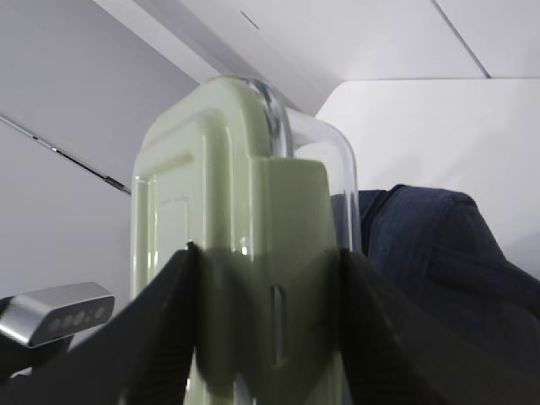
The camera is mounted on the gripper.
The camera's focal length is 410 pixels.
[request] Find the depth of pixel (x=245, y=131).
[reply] Around 104 millimetres
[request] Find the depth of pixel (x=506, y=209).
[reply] Around 386 millimetres
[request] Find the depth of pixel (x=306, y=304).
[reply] Around 99 millimetres
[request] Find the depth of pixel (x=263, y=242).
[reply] Around 95 millimetres
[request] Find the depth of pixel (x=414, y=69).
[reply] Around 577 millimetres
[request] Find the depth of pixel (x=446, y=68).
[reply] Around 529 millimetres
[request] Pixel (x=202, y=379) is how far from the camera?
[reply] Around 102 millimetres
